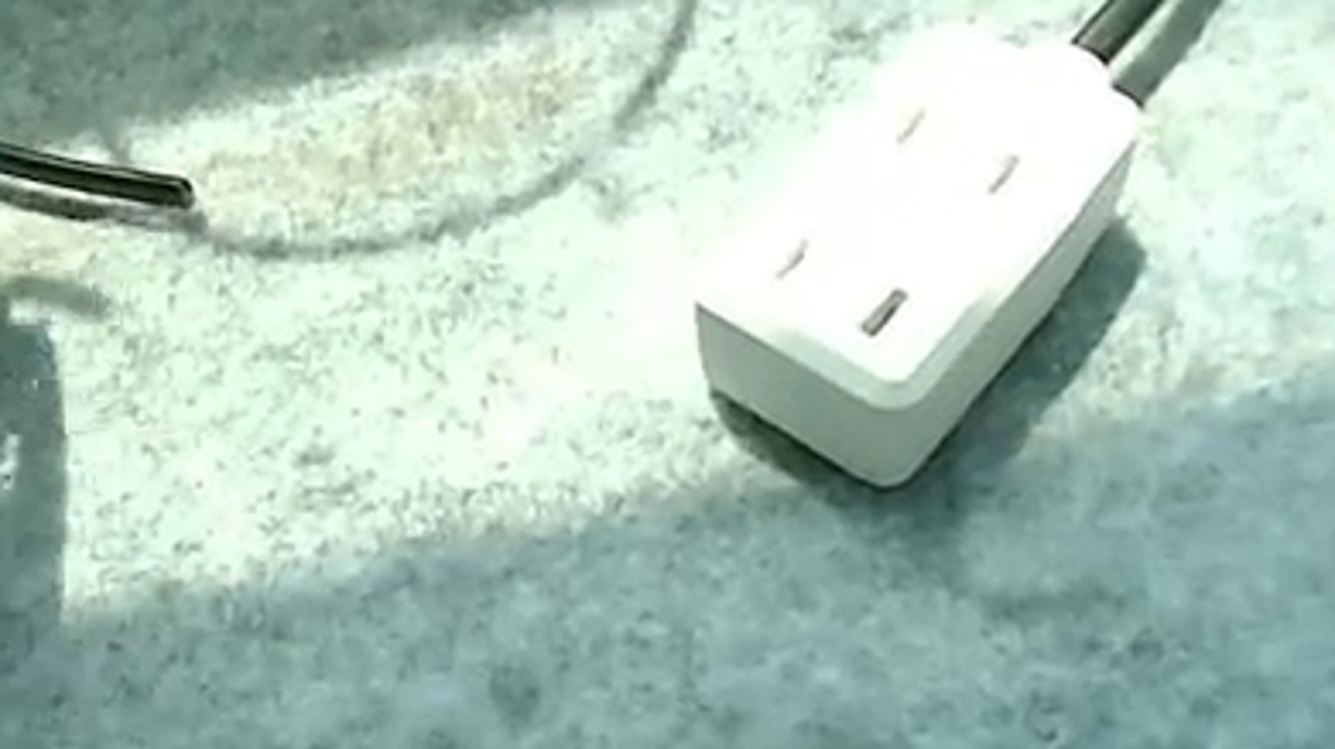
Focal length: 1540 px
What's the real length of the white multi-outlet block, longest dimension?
About 57 millimetres

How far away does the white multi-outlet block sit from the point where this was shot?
About 165 millimetres

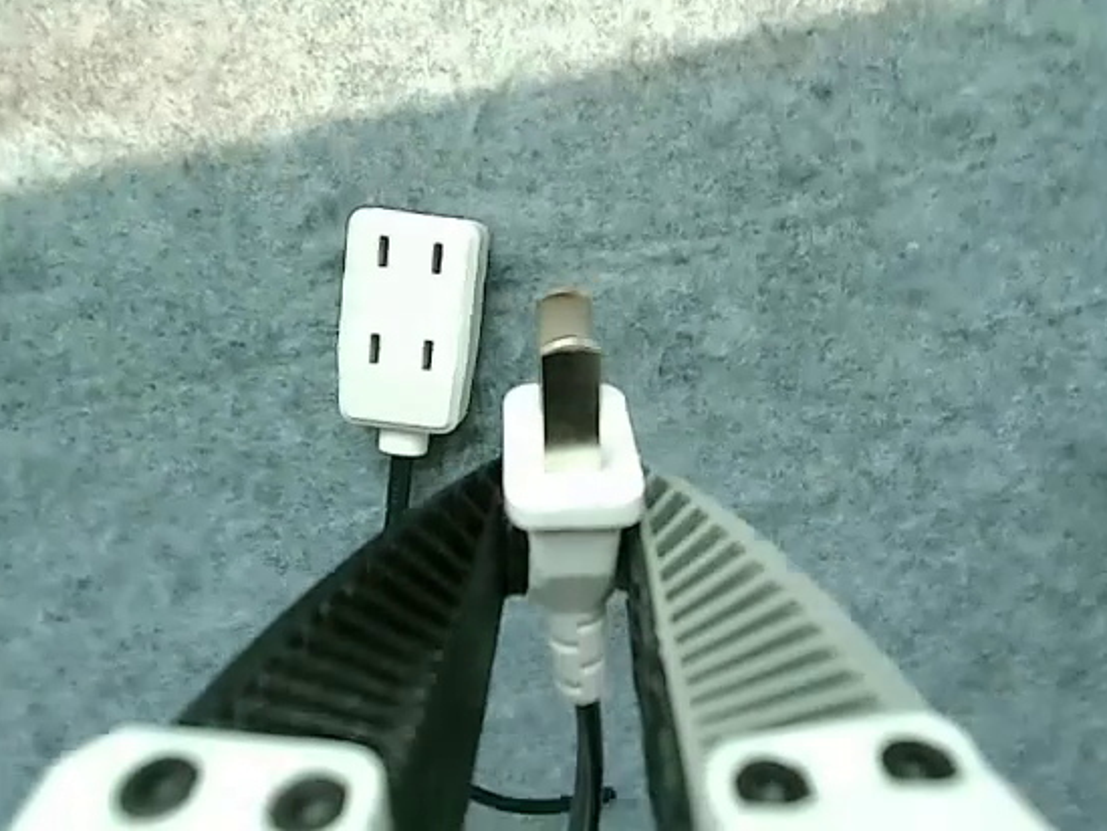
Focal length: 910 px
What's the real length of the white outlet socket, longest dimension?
About 59 millimetres

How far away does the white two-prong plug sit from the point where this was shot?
About 114 millimetres

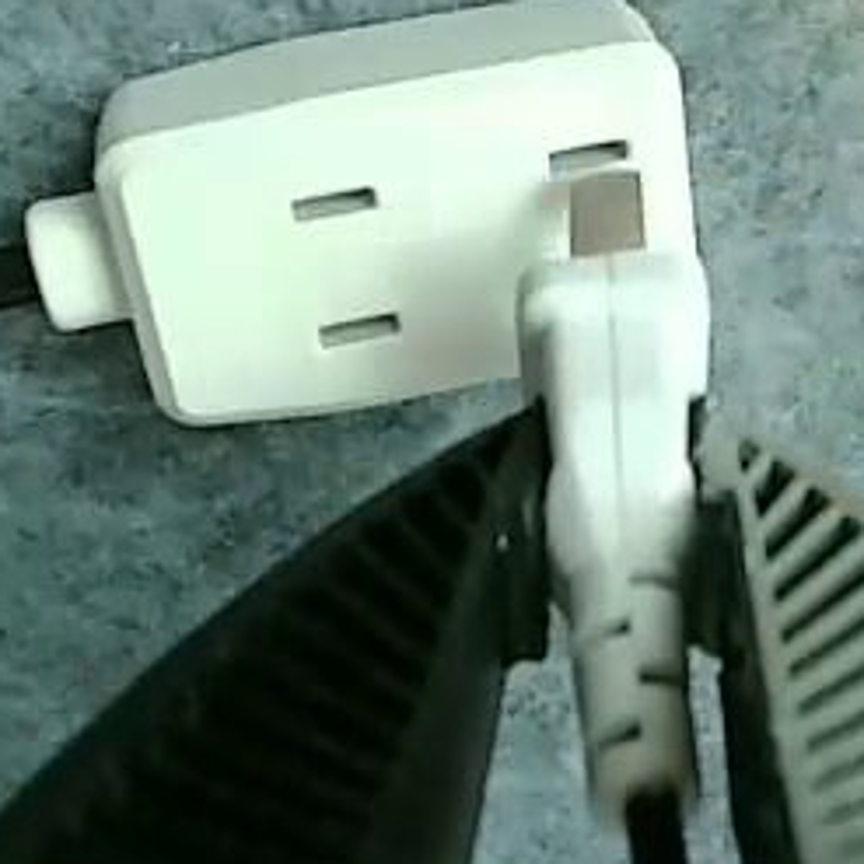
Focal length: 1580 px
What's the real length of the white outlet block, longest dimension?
About 58 millimetres

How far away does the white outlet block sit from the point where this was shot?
About 135 millimetres

